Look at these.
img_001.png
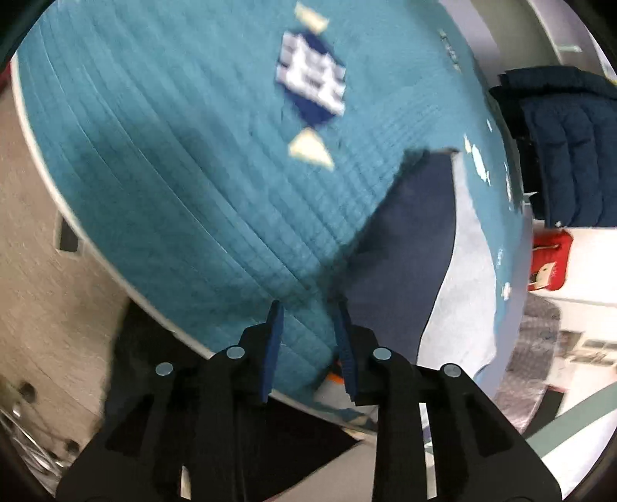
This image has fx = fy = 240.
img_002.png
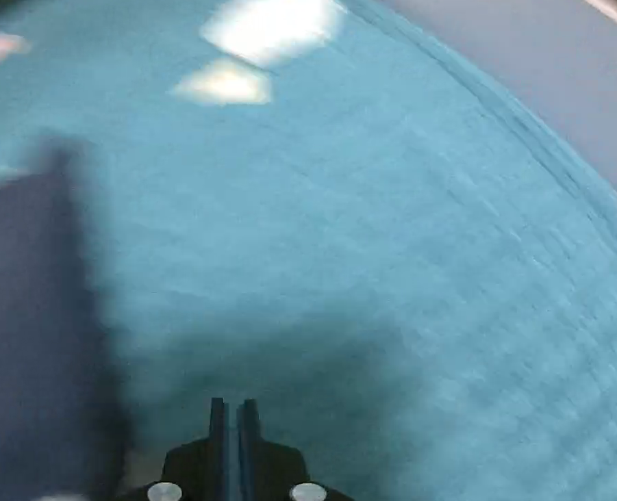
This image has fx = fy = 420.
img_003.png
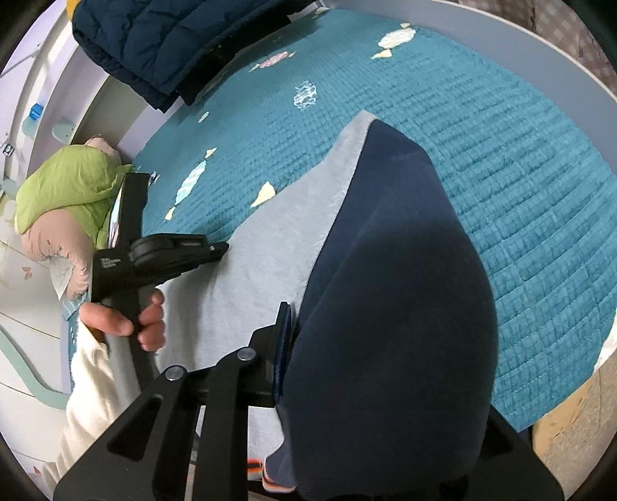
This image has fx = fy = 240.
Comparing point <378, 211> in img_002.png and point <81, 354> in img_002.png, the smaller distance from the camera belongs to point <81, 354> in img_002.png.
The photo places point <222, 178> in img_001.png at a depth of 12.7 cm.
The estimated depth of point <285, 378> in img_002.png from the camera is 14.1 cm.
